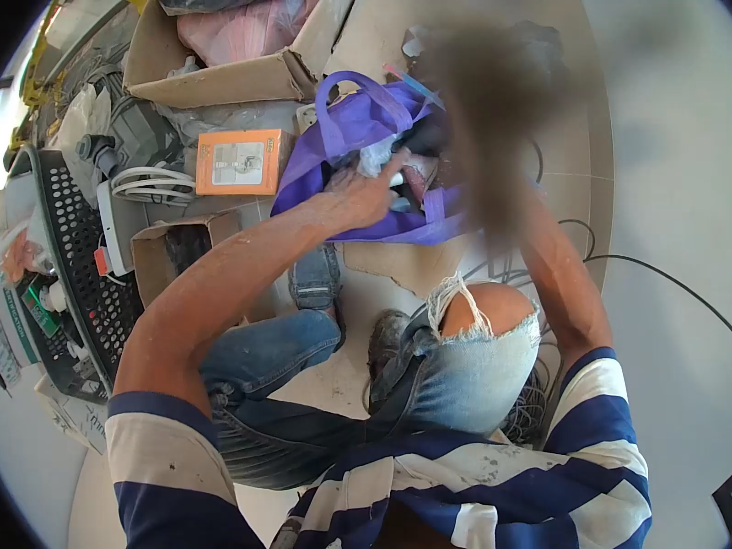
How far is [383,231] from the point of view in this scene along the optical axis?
404mm

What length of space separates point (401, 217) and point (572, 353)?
11.93 inches

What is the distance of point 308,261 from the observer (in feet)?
1.876

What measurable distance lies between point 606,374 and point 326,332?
1.487 ft

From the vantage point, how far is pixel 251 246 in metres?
0.240

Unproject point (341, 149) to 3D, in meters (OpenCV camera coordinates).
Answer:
(-0.030, -0.142, 0.299)

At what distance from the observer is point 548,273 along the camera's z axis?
271 millimetres

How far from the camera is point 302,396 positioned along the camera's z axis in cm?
73.7

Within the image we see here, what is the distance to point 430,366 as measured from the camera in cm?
24.8

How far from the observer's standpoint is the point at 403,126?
0.299m

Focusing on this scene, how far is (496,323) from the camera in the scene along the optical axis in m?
0.203

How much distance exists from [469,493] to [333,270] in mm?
471

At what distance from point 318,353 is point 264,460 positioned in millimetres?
233

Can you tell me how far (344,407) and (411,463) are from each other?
23.91 inches

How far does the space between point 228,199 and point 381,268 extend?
36.2cm

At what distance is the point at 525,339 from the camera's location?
0.661 feet

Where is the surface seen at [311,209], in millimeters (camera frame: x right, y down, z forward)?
(-60, -72, 301)

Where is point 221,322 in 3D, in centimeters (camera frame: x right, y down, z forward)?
(-11.9, 3.9, 20.7)
